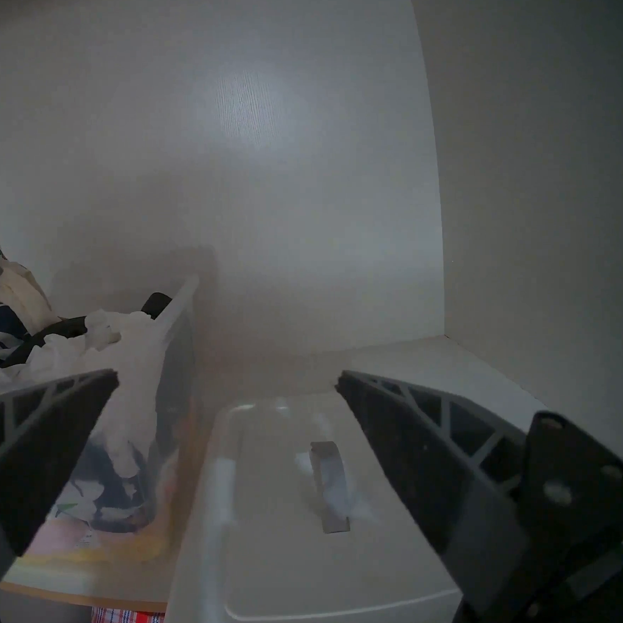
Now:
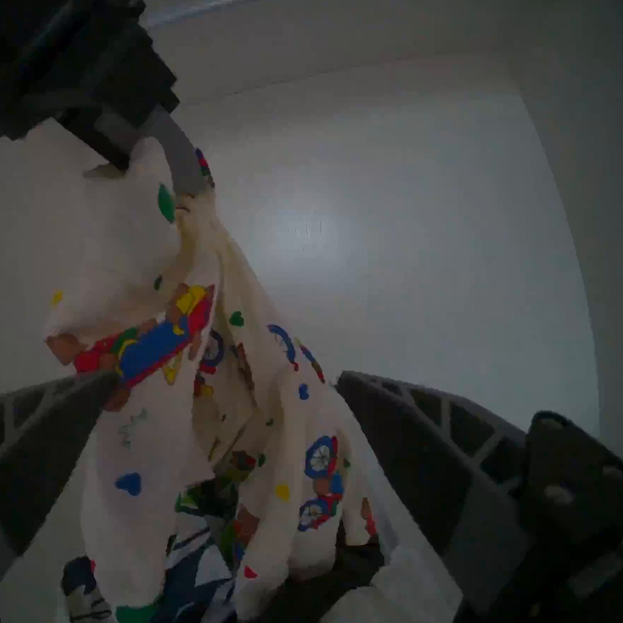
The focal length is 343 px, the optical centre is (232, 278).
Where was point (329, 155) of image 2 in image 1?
[195, 0]
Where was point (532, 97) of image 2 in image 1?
out of view
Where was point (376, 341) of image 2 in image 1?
[229, 177]
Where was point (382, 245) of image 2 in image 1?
[239, 88]
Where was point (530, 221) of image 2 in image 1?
[386, 72]
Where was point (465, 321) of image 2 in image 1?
[310, 161]
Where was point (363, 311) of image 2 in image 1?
[219, 149]
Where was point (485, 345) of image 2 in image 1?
[326, 184]
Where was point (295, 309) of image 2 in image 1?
[159, 148]
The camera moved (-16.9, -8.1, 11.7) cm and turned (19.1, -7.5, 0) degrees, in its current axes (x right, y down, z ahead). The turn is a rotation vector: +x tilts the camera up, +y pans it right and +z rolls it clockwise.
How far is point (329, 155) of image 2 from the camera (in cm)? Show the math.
Match in image 1: (195, 0)
Lens distortion: too large to triangulate
Estimated depth ~ 65.1 cm
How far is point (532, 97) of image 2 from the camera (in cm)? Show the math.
Match in image 1: out of view, so can't triangulate
Estimated depth ~ 56.1 cm
